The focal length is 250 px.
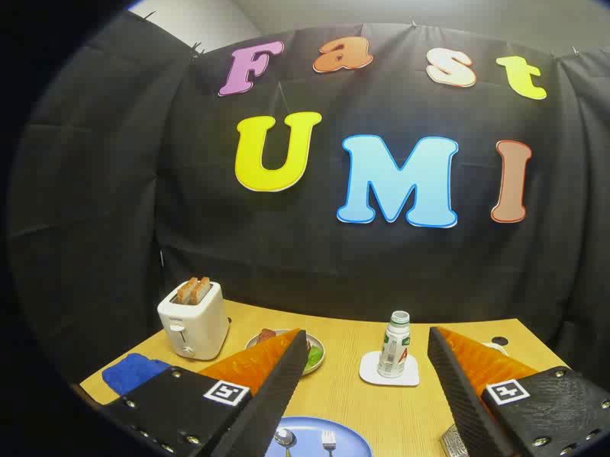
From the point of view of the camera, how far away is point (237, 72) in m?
0.780

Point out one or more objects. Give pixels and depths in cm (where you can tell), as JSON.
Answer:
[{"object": "blue cloth", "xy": [129, 372]}, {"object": "blue plate", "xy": [347, 455]}, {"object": "spoon", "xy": [286, 441]}, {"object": "toaster", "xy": [192, 322], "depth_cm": 50.6}, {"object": "wooden table", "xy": [405, 421]}, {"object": "white coaster", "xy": [374, 372], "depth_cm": 47.8}]

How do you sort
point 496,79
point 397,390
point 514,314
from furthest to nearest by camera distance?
point 514,314 > point 496,79 > point 397,390

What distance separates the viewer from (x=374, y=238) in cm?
69.6

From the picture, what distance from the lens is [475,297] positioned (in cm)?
61.1

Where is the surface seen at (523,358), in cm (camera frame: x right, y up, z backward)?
(53.1, -40.3, -37.2)

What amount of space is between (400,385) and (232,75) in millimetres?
1252

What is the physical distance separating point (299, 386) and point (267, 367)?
482 millimetres

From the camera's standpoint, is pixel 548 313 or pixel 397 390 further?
pixel 548 313

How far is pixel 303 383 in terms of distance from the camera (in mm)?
464

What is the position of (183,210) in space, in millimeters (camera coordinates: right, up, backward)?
(-506, 81, -942)

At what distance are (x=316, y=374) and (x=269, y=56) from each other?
1166 mm

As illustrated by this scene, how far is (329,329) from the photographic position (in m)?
0.724

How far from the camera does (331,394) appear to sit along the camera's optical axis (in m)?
0.420

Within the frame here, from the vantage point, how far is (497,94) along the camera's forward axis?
1.604ft

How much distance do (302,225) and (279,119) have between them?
401 millimetres

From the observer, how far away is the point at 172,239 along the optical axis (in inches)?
39.28

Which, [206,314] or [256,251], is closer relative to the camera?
[206,314]
